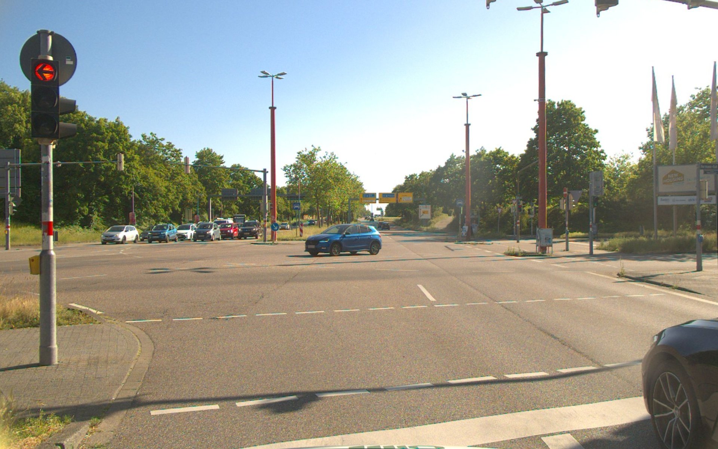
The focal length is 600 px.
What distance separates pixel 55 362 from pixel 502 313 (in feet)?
23.4

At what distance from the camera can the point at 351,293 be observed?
13.5 meters

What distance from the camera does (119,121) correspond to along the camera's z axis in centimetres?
6529

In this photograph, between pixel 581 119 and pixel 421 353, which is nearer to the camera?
pixel 421 353

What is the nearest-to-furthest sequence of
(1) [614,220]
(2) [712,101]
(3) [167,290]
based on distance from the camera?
(3) [167,290], (2) [712,101], (1) [614,220]

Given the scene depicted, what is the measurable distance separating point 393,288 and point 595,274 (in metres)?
7.40

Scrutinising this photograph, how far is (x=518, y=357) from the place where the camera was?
23.8 feet

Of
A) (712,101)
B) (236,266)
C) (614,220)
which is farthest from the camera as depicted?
(614,220)

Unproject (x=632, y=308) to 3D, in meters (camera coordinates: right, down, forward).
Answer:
(5.08, 1.59, 11.46)

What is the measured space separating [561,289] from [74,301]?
10.9 meters

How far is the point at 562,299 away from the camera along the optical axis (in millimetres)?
12726

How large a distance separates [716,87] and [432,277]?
26275mm

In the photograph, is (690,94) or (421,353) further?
(690,94)

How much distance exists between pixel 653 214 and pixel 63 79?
71406 mm

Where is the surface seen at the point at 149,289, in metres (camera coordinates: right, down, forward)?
(-5.04, 1.51, 14.09)

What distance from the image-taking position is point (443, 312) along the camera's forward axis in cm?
1075

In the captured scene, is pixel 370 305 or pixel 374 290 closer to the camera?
pixel 370 305

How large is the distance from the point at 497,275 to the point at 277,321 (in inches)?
397

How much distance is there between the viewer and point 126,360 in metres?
6.94

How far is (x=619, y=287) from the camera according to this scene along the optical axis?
14.9 m

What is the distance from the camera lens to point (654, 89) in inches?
1382

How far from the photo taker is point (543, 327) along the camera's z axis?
9.23 metres

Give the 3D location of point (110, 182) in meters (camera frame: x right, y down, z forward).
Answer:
(-27.24, -3.88, 64.63)
